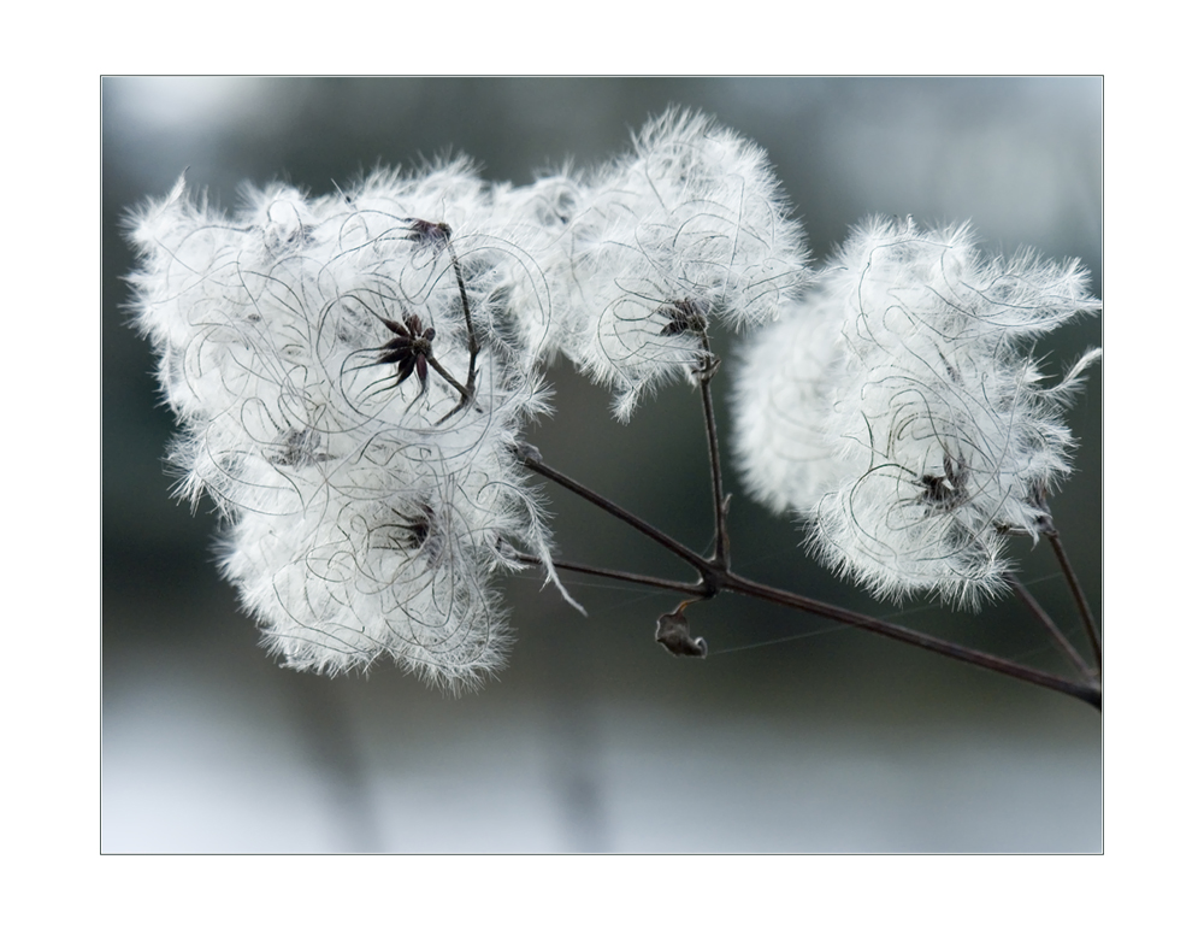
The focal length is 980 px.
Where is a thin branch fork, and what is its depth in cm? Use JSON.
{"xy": [786, 599], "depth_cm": 11.8}
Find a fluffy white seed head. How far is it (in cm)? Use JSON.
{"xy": [349, 416], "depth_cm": 10.6}
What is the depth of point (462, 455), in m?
0.11
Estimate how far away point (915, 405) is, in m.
0.11
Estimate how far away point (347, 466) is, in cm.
10.7
